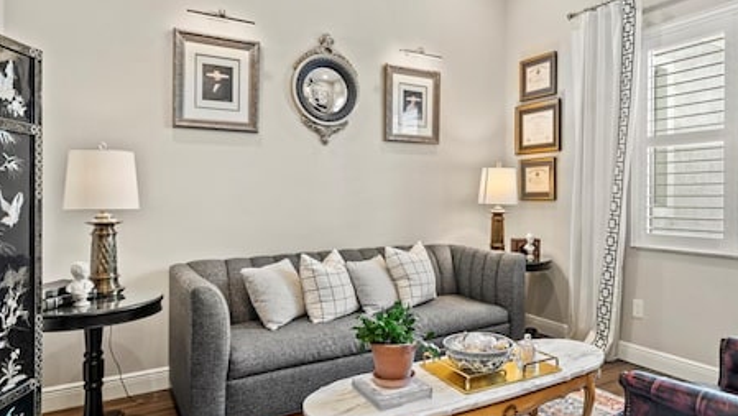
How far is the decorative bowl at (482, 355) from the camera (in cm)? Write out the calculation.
Edges: (442, 348), (513, 348)
True size ≈ 29.3 cm
Size in pixels = 513 - 442 = 71 px
Focal length ≈ 520 px
Depth = focal length * true size / size in pixels = 520 * 29.3 / 71 = 214.6 cm
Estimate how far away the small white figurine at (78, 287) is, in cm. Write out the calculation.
Edges: (85, 263), (75, 306)
True size ≈ 20.8 cm
Size in pixels = sqrt((85 - 75)^2 + (306 - 263)^2) = 44 px
Depth = focal length * true size / size in pixels = 520 * 20.8 / 44 = 245.8 cm
